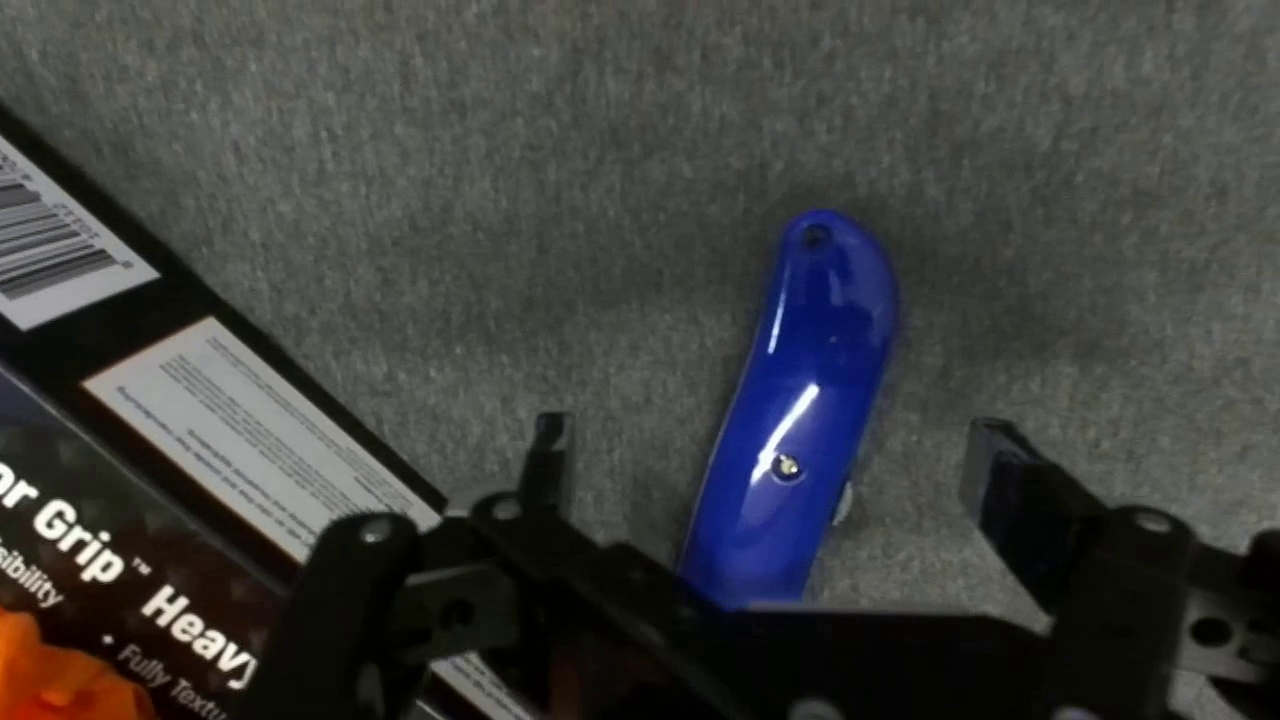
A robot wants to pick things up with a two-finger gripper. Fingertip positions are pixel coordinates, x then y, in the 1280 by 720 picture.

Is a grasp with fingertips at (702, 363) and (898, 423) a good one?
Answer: Yes

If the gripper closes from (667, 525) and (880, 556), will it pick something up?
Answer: No

